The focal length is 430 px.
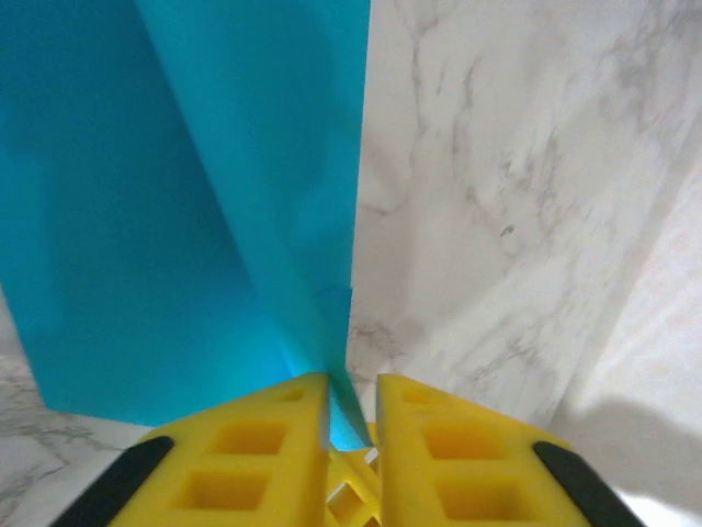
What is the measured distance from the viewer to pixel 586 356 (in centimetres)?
61.1

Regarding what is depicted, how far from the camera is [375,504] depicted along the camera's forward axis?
0.453 ft

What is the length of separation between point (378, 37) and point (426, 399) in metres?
0.105

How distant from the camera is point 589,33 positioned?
22.9 centimetres

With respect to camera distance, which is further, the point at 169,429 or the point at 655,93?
the point at 655,93

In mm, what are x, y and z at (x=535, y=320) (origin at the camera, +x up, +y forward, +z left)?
(-49, 357, -155)

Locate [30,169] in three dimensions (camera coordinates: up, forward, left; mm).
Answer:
(17, 80, 60)

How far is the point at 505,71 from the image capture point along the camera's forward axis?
0.604ft

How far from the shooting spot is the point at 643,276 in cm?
59.6

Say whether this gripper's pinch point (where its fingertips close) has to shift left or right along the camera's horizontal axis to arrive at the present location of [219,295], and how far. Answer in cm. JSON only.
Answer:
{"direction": "left", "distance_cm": 3.6}

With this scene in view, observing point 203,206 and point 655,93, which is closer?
point 203,206

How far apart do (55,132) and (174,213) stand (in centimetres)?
2.8

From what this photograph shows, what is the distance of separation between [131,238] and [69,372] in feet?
0.114

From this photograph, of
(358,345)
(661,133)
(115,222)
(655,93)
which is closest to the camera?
(115,222)

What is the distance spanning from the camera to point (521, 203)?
0.812 ft

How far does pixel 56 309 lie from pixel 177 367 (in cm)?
3.6

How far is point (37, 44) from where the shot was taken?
0.074 meters

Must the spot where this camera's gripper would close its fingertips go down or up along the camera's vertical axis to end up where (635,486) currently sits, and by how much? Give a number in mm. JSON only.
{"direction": "down", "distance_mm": 275}

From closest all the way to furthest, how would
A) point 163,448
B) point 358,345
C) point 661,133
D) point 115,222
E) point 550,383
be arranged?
point 163,448 < point 115,222 < point 358,345 < point 661,133 < point 550,383

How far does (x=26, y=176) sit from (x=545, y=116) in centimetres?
23.1

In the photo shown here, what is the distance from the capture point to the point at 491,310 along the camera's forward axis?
0.277 meters

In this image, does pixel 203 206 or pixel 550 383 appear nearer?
pixel 203 206

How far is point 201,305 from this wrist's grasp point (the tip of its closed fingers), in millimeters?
49

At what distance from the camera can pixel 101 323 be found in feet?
0.328

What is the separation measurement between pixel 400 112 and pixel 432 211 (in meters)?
0.051

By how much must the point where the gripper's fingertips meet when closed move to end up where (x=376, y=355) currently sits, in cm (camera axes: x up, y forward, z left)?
(-1.3, 10.0, -1.1)

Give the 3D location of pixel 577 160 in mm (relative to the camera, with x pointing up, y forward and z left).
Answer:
(68, 289, -154)
